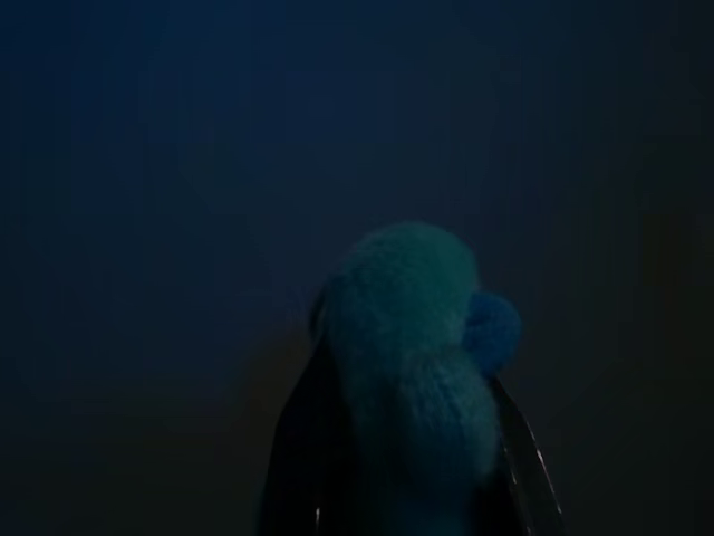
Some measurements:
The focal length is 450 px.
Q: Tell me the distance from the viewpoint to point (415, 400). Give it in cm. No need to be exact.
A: 6 centimetres
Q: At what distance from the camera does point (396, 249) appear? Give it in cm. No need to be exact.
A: 8 centimetres
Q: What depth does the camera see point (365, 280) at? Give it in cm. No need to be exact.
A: 8 centimetres
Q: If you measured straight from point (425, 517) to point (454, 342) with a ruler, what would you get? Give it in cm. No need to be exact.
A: 3 centimetres
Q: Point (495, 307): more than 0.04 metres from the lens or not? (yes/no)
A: Yes
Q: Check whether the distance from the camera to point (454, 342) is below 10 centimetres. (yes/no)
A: Yes
